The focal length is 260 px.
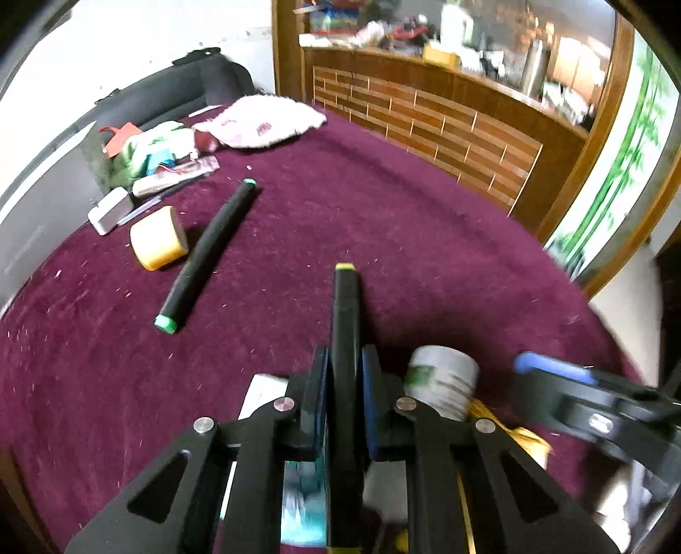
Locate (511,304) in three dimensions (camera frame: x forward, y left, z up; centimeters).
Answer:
(15.7, -12.0, -1.1)

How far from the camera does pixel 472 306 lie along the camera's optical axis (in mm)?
157

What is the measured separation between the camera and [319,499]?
77 mm

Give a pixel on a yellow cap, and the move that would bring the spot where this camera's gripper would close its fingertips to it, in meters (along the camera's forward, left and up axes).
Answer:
(344, 267), offset (0.020, -0.002, 0.047)

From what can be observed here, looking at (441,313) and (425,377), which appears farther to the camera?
(441,313)

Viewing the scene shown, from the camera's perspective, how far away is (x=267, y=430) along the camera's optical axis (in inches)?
2.54

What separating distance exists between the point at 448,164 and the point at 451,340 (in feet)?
2.394

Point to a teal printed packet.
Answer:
[298,503]

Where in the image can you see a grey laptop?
[38, 213]

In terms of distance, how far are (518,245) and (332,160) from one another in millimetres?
196

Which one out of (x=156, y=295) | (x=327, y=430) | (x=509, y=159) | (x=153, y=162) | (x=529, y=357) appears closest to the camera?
(x=327, y=430)

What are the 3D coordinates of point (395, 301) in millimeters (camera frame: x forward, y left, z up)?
(158, -33, -8)

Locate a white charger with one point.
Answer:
(109, 209)

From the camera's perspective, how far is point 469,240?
18.7cm

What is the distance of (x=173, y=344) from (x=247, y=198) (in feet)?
0.420

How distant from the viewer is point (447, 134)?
0.621m

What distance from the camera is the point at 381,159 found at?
242mm

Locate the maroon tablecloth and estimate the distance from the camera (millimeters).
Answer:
(426,239), 187 millimeters

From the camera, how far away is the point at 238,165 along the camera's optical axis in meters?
0.241

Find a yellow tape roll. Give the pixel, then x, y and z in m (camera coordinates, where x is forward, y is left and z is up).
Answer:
(158,239), at (0.141, 0.123, 0.033)

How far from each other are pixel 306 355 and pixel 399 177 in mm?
182

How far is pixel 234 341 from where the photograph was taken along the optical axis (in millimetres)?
138

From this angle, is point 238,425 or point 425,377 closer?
point 238,425
